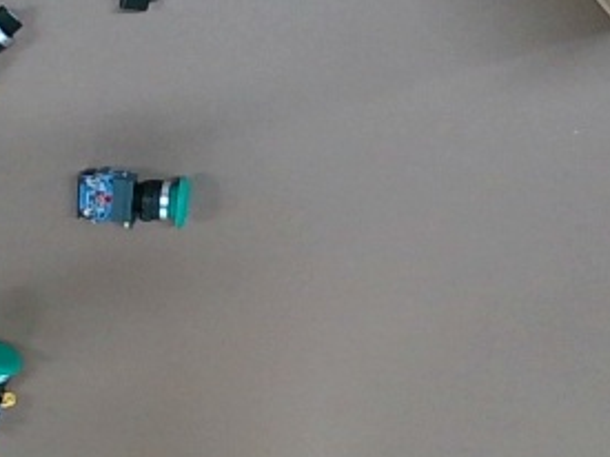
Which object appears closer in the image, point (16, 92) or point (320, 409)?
point (16, 92)

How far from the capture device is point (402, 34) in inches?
24.25

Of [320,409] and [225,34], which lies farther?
[320,409]

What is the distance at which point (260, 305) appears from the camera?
66.4 centimetres

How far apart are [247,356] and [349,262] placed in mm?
108

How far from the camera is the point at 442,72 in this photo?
62.7cm

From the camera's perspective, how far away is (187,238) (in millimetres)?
643

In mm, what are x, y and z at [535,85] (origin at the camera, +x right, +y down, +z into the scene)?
(166, -105, 636)

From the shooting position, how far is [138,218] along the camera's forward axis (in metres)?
0.612

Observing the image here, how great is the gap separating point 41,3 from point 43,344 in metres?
0.260

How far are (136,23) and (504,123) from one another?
278 millimetres

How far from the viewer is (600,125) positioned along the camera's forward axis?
649 mm

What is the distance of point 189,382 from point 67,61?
265mm

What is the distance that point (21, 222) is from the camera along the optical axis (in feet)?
2.058

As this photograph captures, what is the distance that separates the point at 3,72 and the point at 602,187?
0.450m

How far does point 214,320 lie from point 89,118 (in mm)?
181

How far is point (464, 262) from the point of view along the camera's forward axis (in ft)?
2.199

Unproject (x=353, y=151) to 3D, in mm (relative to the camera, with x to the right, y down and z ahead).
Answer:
(35, -57, 637)

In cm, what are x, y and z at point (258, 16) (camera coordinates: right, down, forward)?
(-3.4, -15.1, 60.2)

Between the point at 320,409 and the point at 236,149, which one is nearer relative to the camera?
the point at 236,149

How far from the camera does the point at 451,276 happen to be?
672mm
